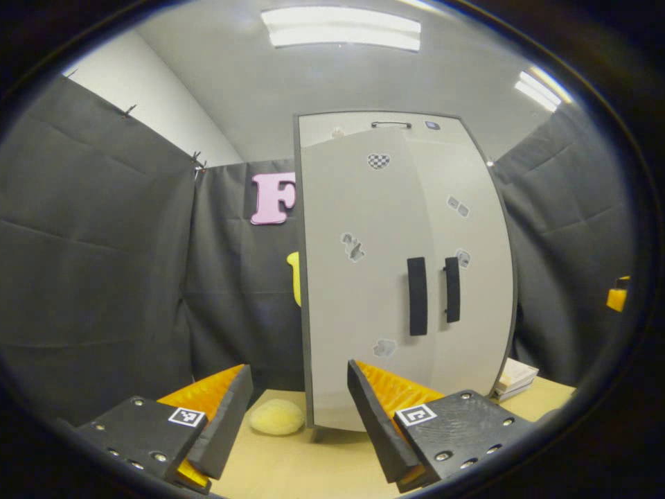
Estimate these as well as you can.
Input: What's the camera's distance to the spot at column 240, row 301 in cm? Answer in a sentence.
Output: The spot at column 240, row 301 sits about 74.1 cm away.
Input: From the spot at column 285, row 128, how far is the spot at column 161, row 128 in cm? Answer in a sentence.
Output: I'd say 121.7 cm.
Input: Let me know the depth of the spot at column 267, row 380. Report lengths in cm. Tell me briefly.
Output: 67.7 cm from the camera.
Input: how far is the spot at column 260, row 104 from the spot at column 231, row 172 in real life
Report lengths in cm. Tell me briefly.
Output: approx 140.1 cm
